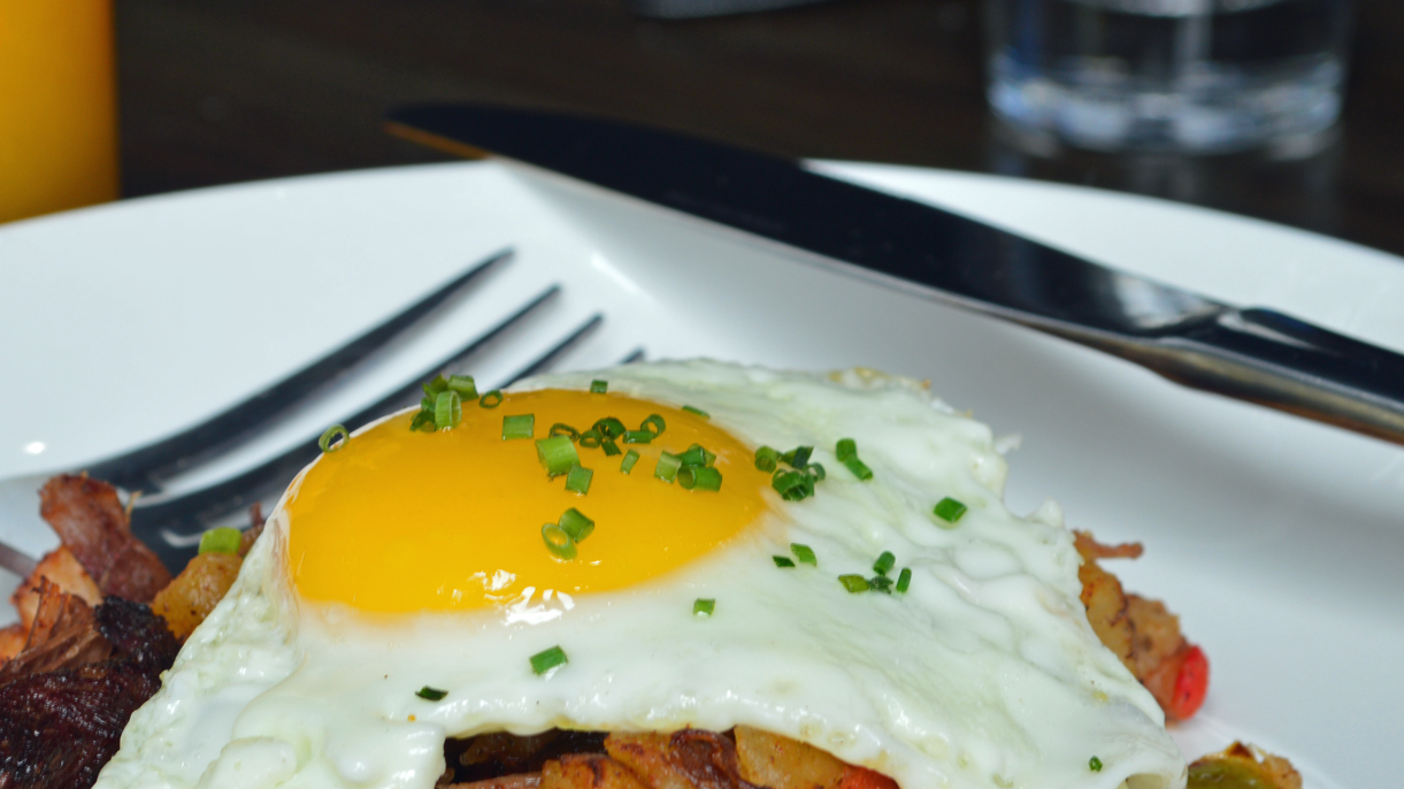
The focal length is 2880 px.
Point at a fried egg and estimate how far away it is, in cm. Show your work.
Location: (656, 627)
Edges: (184, 652), (1086, 619)
Span in the image = √((1086 - 184)² + (652 - 619)²) = 903 px
True span ≈ 8.0 cm
Distance = focal length × true span / span in the image = 2880 × 8.0 / 903 = 25.5 cm
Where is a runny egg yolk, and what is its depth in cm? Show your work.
Location: (505, 508)
Edges: (285, 534), (769, 476)
Span in the image = √((769 - 285)² + (534 - 476)²) = 487 px
True span ≈ 4.4 cm
Distance = focal length × true span / span in the image = 2880 × 4.4 / 487 = 26.0 cm
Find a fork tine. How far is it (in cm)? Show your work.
Location: (283, 467)
Edges: (143, 538), (598, 314)
Span in the image = √((598 - 143)² + (538 - 314)²) = 507 px
True span ≈ 5.6 cm
Distance = focal length × true span / span in the image = 2880 × 5.6 / 507 = 31.8 cm
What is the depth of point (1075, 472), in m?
0.328
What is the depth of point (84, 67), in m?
0.364
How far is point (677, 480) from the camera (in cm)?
26.2
